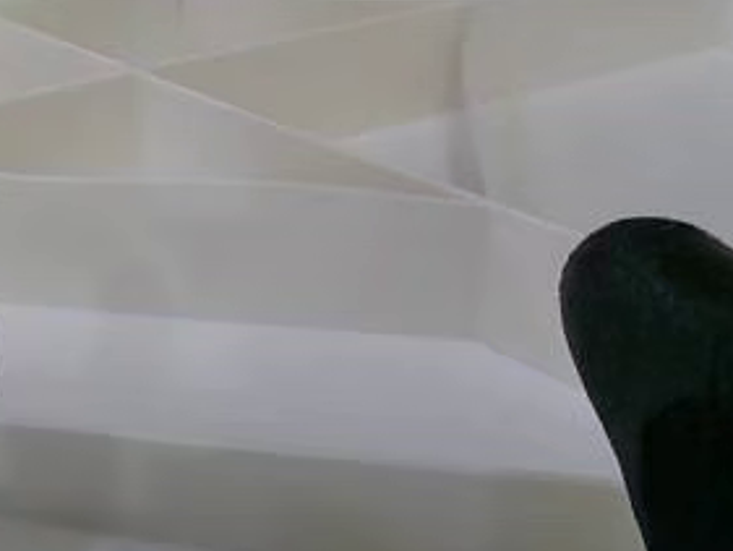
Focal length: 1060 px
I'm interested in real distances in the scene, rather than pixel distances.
From the spot at (627, 343) to the spot at (692, 421) it is 1cm.
The estimated distance from the spot at (230, 231) to the spot at (473, 24) is 11cm.
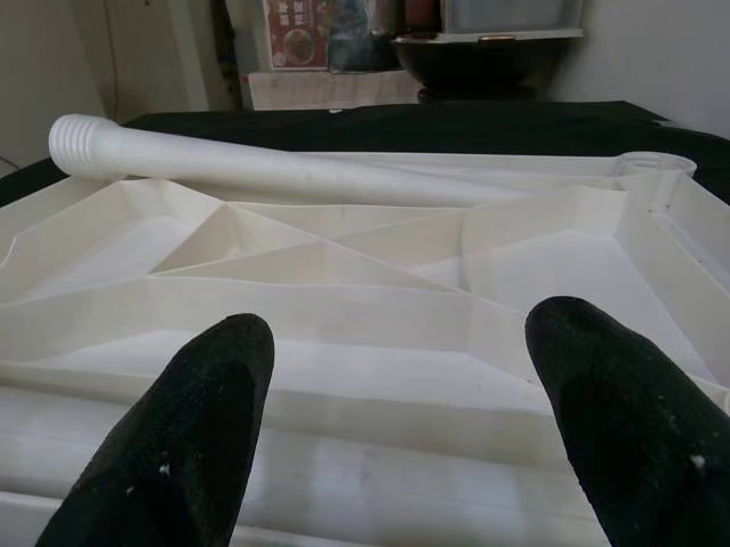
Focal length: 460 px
From the spot at (163, 177) to the spot at (375, 203) it is 17cm.
The estimated distance from the spot at (567, 321) to the spot at (343, 381) is 11cm.
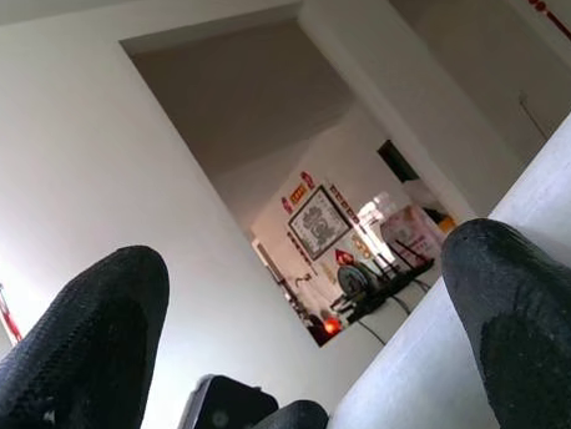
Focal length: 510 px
From the spot at (567, 193) to the spot at (60, 304) it is 8cm.
The estimated distance from the spot at (56, 410) to the spot at (564, 393) is 6cm.
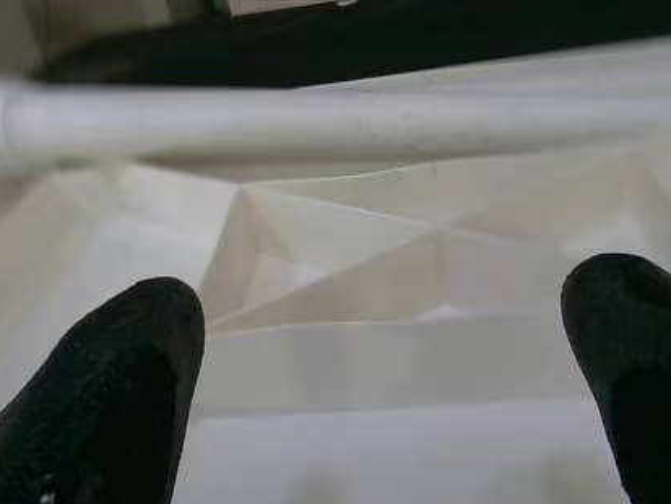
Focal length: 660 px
From the spot at (132, 303) to the spot at (666, 148) it is 25cm.
The estimated distance from the spot at (436, 290) to the spot at (130, 106) is 22cm.
